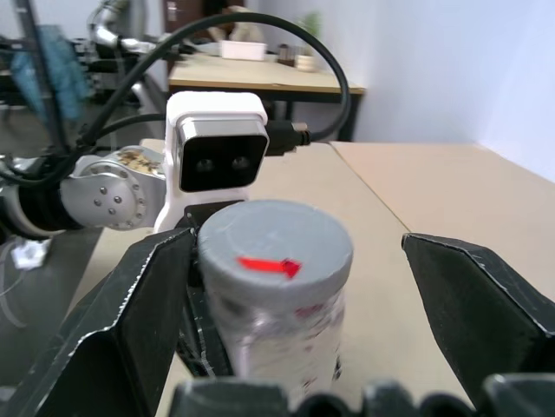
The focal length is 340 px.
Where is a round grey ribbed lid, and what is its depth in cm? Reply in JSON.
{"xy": [276, 230], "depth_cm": 11.2}
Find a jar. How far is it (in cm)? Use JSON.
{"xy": [276, 258], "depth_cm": 10.0}
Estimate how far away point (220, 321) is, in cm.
10.8
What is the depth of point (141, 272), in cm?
6.8
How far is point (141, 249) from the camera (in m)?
0.076
